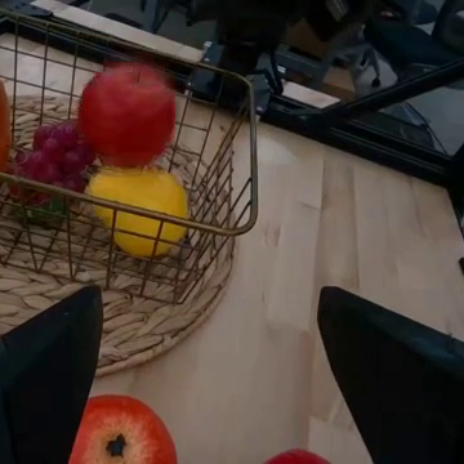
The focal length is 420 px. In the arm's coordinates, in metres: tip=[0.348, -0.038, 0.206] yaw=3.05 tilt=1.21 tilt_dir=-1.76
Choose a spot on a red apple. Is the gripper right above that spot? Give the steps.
Red apple: pixel (126, 112)
Spot straight below the gripper: below the picture
Gap right in the picture ≈ -0.034 m
Gap up in the picture ≈ 0.220 m
Picture right, in the arm's axes = (cos(yaw), sin(yaw)) = (cos(3.05), sin(3.05)) = (-0.996, 0.091)
Picture up, in the arm's axes = (-sin(yaw), cos(yaw)) = (-0.091, -0.996)
Move = gap right * picture right + gap up * picture up = -0.034 * (-0.996, 0.091) + 0.220 * (-0.091, -0.996) = (0.014, -0.222) m
New position = tip + move = (0.348, -0.038) + (0.014, -0.222) = (0.362, -0.260) m
Distance to move = sqrt(0.014^2 + (-0.222)^2) = 0.222 m
Lined up (within 0.02 m)? 0.222 >= 0.02, so no
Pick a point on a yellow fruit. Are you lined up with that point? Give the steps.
Yellow fruit: pixel (152, 193)
Spot straight below the gripper: below the picture
Gap right in the picture ≈ -0.002 m
Gap up in the picture ≈ 0.210 m
Picture right, in the arm's axes = (cos(yaw), sin(yaw)) = (cos(3.05), sin(3.05)) = (-0.996, 0.091)
Picture up, in the arm's axes = (-sin(yaw), cos(yaw)) = (-0.091, -0.996)
Move = gap right * picture right + gap up * picture up = -0.002 * (-0.996, 0.091) + 0.210 * (-0.091, -0.996) = (-0.017, -0.209) m
New position = tip + move = (0.348, -0.038) + (-0.017, -0.209) = (0.331, -0.247) m
Distance to move = sqrt((-0.017)^2 + (-0.209)^2) = 0.210 m
Lined up (within 0.02 m)? 0.210 >= 0.02, so no
